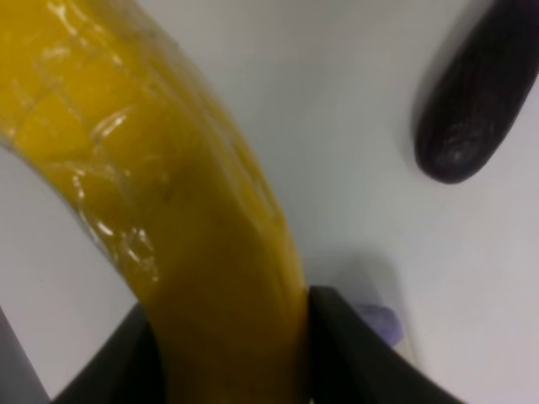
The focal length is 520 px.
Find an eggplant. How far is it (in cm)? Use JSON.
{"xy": [476, 101], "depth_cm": 26.9}
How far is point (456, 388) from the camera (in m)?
0.314
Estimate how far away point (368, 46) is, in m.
0.294
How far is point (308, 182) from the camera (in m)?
0.306
